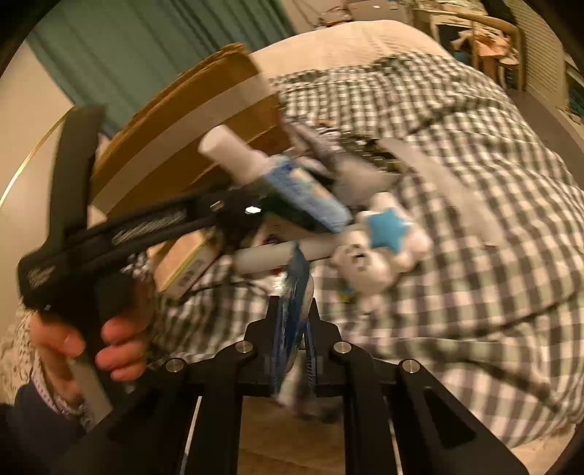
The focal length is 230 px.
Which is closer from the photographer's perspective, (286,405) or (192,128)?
(286,405)

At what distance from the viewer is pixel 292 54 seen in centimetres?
42.3

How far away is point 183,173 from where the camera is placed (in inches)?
9.44

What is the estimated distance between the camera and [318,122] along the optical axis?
0.314m

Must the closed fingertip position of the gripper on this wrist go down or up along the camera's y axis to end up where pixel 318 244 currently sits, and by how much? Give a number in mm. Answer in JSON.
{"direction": "up", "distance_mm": 36}

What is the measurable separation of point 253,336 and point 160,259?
19.3cm

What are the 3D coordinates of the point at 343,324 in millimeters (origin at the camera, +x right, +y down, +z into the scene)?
(41, 62, 164)

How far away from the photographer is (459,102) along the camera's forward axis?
184 millimetres

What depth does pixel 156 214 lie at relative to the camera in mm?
92

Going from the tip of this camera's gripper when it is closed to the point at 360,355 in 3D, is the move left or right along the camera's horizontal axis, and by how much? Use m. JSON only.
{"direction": "right", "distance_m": 0.024}

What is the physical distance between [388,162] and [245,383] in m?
0.214

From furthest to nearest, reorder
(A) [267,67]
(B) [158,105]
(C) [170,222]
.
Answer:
(A) [267,67], (B) [158,105], (C) [170,222]

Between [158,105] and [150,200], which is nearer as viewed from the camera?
[158,105]

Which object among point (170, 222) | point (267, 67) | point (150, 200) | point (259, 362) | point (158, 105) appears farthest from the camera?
point (267, 67)

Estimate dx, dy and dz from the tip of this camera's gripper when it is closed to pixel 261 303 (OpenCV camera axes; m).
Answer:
(-0.028, 0.017, 0.070)

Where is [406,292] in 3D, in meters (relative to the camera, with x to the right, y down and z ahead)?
(0.080, 0.033, 0.140)

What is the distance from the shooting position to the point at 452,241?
0.135 metres

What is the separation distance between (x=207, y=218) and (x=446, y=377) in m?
0.152

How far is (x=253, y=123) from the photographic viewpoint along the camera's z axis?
24.4 centimetres

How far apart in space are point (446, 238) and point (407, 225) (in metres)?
0.048

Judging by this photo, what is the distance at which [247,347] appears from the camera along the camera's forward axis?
7.7cm

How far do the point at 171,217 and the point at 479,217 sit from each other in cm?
20.3

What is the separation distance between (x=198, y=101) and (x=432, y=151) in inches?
9.97

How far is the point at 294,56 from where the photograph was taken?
41.7 cm

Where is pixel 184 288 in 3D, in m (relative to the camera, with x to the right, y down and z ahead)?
(-0.118, 0.048, 0.227)

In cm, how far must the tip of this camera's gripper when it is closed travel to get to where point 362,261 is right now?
5.5

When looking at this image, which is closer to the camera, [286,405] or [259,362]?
[259,362]
